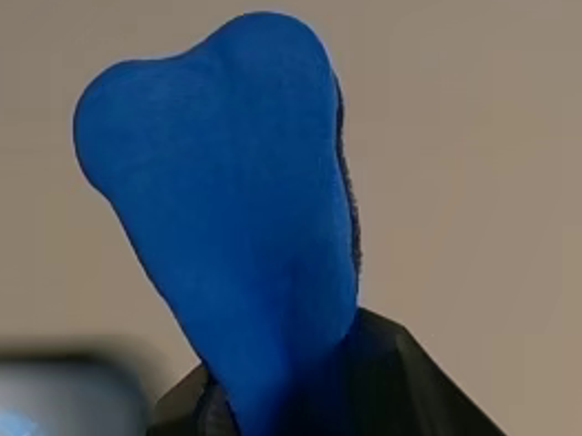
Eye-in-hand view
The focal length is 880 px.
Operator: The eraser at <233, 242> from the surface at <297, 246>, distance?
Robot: They're about 0.8 cm apart.
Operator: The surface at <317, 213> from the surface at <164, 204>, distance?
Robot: They're about 1.9 cm apart.
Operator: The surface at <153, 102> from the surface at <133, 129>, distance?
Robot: They're about 0.4 cm apart.
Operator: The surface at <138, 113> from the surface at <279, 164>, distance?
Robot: They're about 1.8 cm apart.
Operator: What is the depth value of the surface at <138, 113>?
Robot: Around 10.4 cm.
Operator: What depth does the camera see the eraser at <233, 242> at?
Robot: The depth is 10.9 cm.
